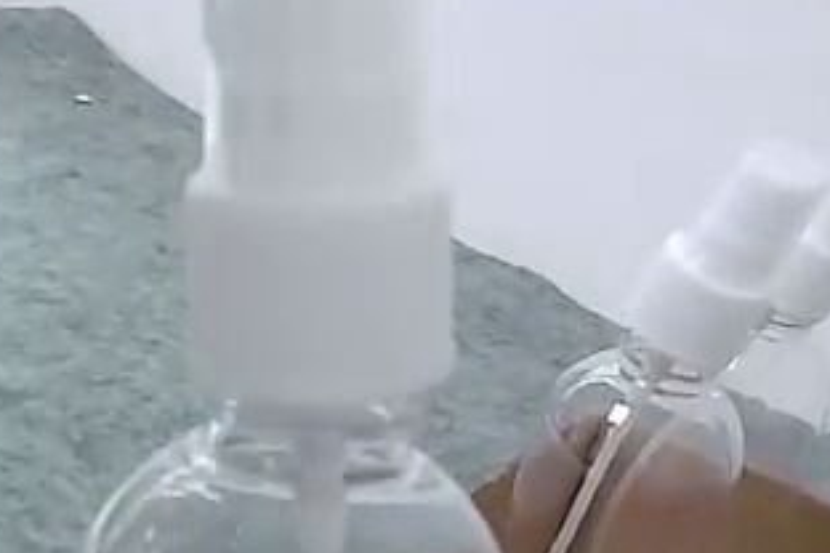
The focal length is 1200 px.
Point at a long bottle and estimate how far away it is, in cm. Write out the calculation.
Location: (629, 477)
Endpoints: (557, 384), (741, 427)
Apparent size = sqrt((741 - 557)^2 + (427 - 384)^2) = 189 px
Actual size: about 4.0 cm
Depth = focal length * actual size / apparent size = 1200 * 4.0 / 189 = 25.4 cm
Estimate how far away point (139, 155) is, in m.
0.56
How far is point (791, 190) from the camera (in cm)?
20.5
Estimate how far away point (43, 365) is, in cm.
38.7
